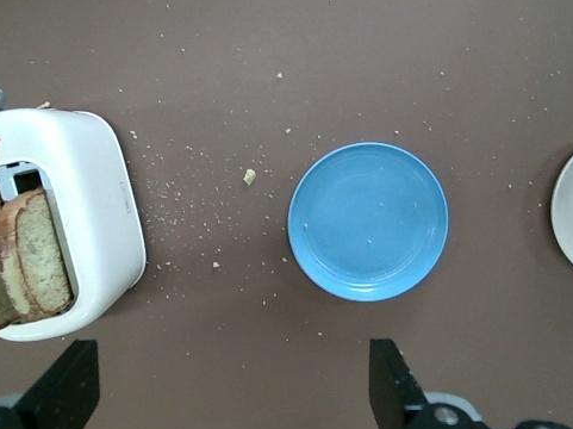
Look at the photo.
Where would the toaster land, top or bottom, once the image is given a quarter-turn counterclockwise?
bottom

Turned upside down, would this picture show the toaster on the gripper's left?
no

